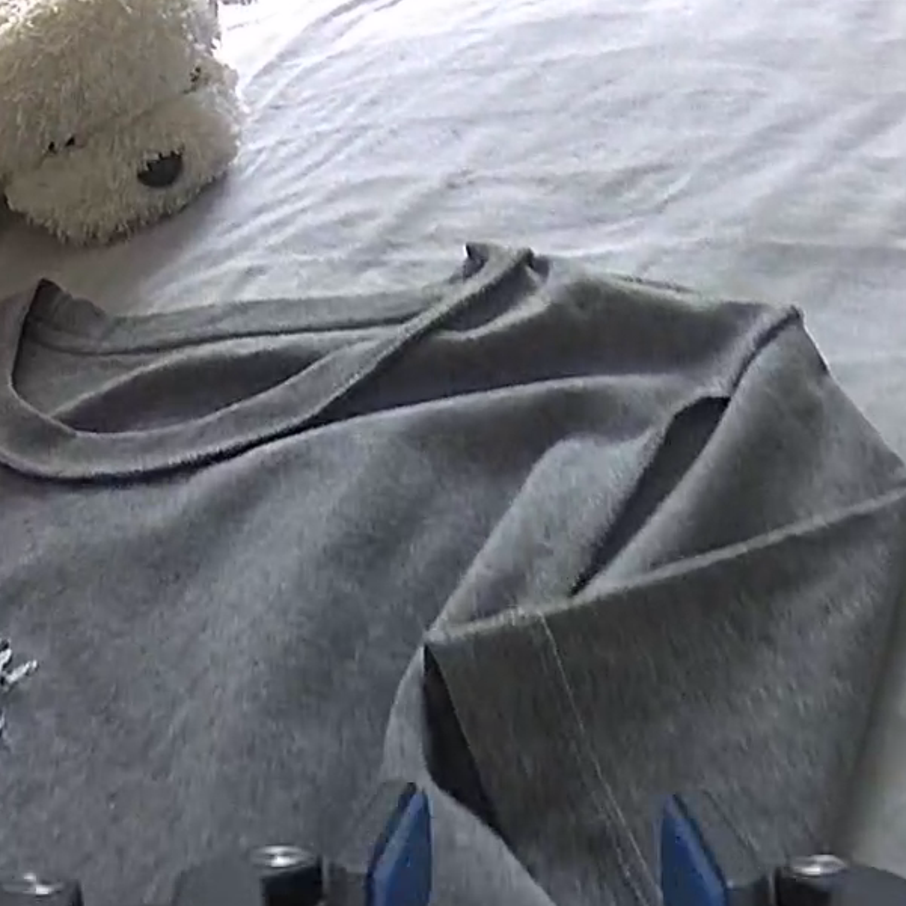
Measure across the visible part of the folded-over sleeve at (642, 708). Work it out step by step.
True span ≈ 8.2 cm
Endpoints: (428, 649), (852, 767)
Apparent span = √((852 − 428)² + (767 − 649)²) = 440 px
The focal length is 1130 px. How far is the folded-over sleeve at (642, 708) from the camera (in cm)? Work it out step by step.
Distance = focal length × true span / apparent span = 1130 × 8.2 / 440 = 21.1 cm
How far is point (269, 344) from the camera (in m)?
0.341
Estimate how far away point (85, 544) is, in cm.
29.5
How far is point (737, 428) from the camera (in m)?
0.261
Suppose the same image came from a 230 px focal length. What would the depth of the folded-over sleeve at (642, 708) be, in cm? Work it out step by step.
Distance = focal length × true span / apparent span = 230 × 8.2 / 440 = 4.3 cm
